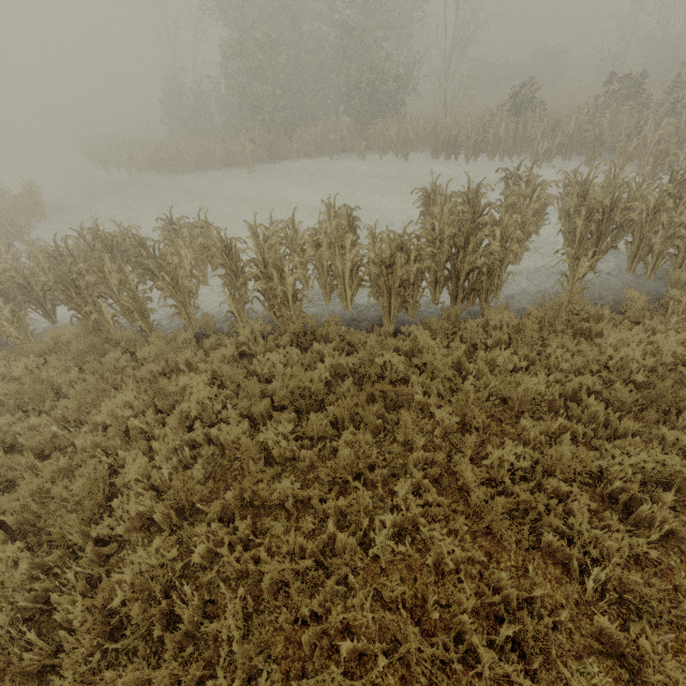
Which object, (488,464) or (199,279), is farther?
(199,279)

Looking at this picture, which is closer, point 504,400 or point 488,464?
point 488,464

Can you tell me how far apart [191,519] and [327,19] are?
32.0m

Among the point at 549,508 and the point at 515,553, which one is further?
the point at 549,508

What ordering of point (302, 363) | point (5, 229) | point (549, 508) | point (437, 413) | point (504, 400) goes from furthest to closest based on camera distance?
point (5, 229) > point (302, 363) > point (504, 400) > point (437, 413) > point (549, 508)

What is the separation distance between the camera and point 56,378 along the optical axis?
6230 millimetres

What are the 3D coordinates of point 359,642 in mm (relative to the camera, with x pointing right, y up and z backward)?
(160, -2886, -3305)

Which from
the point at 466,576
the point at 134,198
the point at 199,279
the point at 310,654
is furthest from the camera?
the point at 134,198

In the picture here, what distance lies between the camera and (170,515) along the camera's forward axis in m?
4.41

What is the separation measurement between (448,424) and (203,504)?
3513 millimetres

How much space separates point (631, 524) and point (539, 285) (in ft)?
17.8

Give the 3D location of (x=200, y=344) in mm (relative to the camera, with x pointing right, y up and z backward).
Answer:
(-3094, -35, -7473)

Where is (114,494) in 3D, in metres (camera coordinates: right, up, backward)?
(-3.24, -2.15, -4.86)

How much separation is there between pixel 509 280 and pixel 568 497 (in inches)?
214

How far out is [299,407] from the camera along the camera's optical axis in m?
5.57

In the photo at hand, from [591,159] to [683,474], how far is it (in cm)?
1460

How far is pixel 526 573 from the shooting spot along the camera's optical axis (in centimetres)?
357

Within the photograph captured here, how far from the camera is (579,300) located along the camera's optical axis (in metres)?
6.07

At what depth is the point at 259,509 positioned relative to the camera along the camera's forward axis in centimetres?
444
